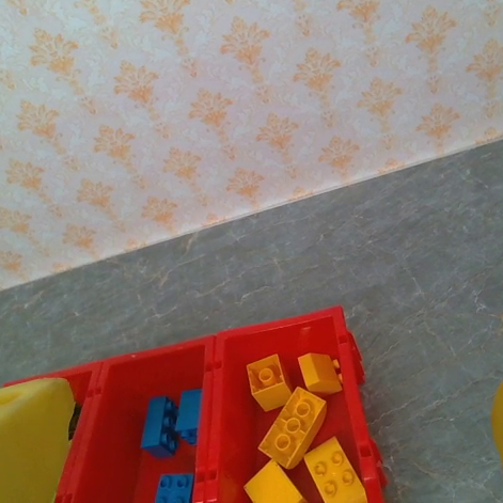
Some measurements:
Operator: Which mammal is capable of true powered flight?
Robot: The bat
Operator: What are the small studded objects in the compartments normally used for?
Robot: They are snapped together to build toy models and structures.
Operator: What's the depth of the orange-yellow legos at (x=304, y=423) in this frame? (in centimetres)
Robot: 36.4
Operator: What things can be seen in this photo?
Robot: Toy bricks, a divided container, a grey surface, patterned wallpaper
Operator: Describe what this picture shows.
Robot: A red divided container holding blue and orange-yellow toy bricks sits on a grey marbled surface in front of a wall with an orange floral pattern, with yellow objects partly visible at the left and right edges.
